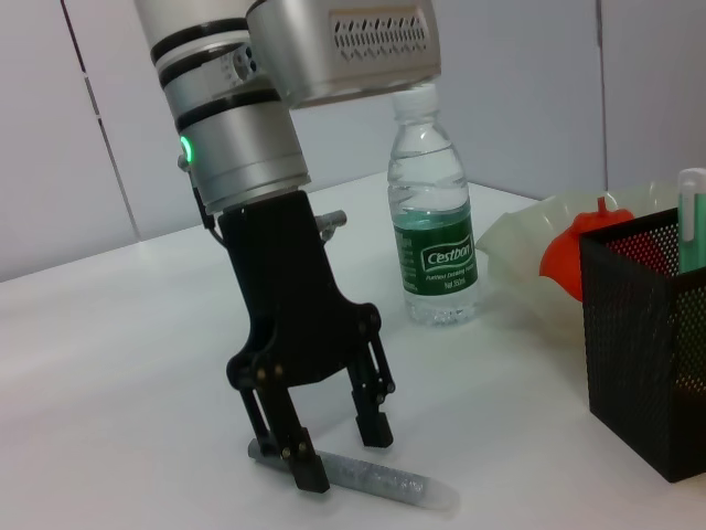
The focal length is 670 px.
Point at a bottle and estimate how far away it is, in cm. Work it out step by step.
Pixel: (432, 239)
Edge pixels: (389, 210), (469, 200)
Apparent size = sqrt((469 - 389)^2 + (210 - 200)^2) = 81 px
Real size ≈ 5.9 cm
Distance from the camera = focal length * real size / apparent size = 670 * 5.9 / 81 = 48.8 cm
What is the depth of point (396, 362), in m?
0.481
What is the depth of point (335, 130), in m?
0.970
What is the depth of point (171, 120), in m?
0.877
